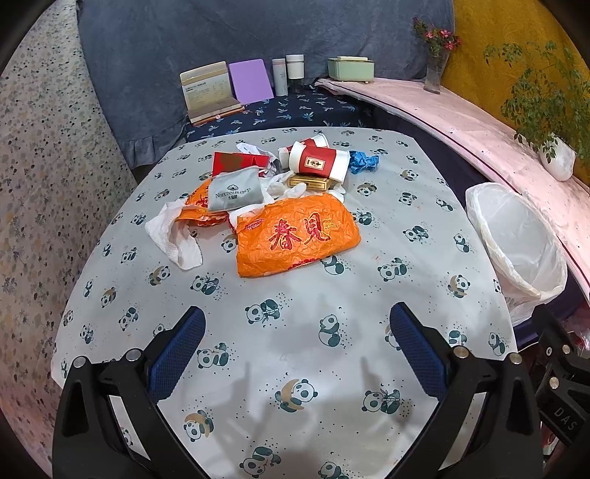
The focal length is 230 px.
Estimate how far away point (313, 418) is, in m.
0.15
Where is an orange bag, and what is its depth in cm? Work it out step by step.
Position in the image: (294, 231)
Endpoints: (237, 249), (350, 214)
Apparent size = sqrt((350 - 237)**2 + (249 - 214)**2) = 118 px
Real size ~ 14.0 cm
Distance from the camera = focal length * real size / apparent size = 230 * 14.0 / 118 = 27.3 cm
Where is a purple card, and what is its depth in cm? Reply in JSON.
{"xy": [250, 82], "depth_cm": 80.9}
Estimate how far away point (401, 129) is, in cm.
71.9
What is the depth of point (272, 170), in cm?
37.9
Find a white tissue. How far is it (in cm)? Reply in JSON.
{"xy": [187, 250], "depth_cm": 28.2}
